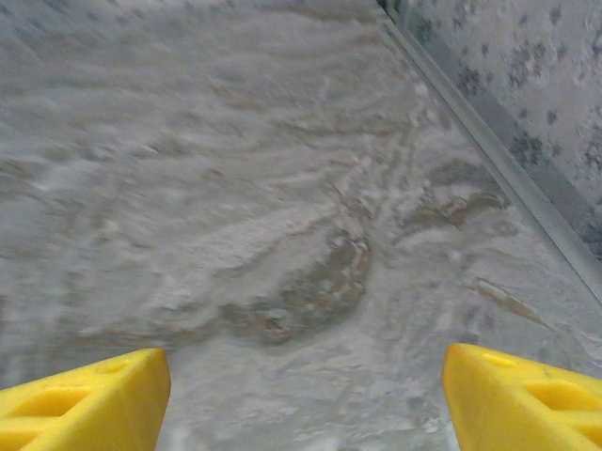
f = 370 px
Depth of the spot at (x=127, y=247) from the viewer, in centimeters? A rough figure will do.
27 cm

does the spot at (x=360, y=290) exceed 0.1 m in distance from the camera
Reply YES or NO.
YES

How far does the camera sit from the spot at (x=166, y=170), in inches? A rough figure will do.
12 in

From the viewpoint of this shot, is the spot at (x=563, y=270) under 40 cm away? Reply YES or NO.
YES

